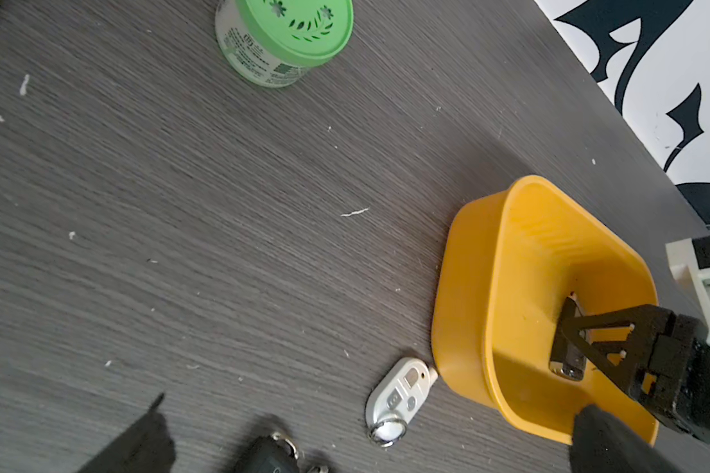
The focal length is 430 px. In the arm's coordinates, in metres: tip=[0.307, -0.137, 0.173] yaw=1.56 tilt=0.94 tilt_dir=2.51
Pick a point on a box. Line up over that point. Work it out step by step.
Box: pixel (468, 304)
Going straight down, the gripper lands at: (172, 369)
Offset right in the image ≈ 0.167 m
Offset up in the image ≈ 0.030 m
Image right, in the arm's axes = (cos(yaw), sin(yaw)) = (cos(1.56), sin(1.56)) = (0.011, 1.000)
Image up, in the arm's axes = (-sin(yaw), cos(yaw)) = (-1.000, 0.011)
Move = offset right × image right + offset up × image up = 0.167 × (0.011, 1.000) + 0.030 × (-1.000, 0.011) = (-0.028, 0.167) m
Target = tip + move = (0.307, -0.137) + (-0.028, 0.167) = (0.279, 0.030) m
Distance to move = √((-0.028)² + 0.167²) = 0.169 m
Already lined up (within 0.02 m)? 0.169 ≥ 0.02, so no
